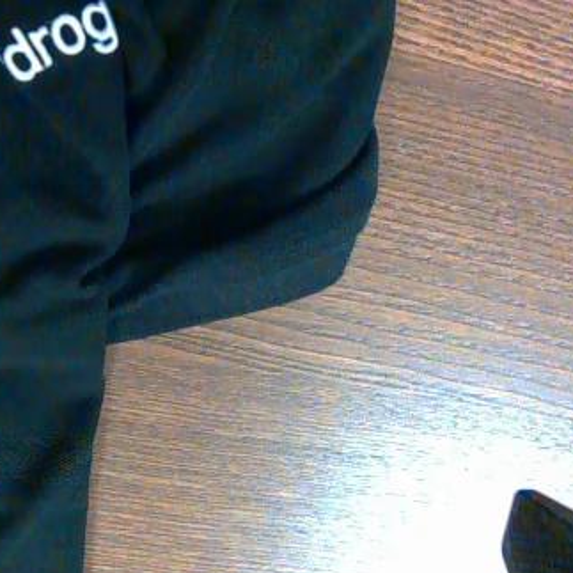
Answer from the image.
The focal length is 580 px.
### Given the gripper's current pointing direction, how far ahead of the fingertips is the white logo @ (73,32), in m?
0.087 meters

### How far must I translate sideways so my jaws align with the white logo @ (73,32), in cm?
left by 3.8 centimeters

